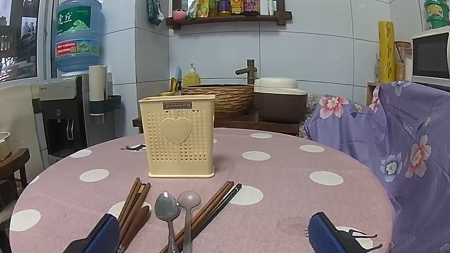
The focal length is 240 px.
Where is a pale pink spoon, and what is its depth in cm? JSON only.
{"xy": [188, 226], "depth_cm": 29.4}
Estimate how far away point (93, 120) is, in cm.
104.7
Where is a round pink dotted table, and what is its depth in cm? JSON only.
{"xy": [289, 207], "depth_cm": 34.3}
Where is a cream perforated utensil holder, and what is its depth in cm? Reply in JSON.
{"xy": [180, 141], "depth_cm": 43.6}
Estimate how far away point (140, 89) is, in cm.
117.7
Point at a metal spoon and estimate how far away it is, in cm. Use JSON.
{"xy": [169, 226], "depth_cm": 29.5}
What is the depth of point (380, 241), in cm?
23.2
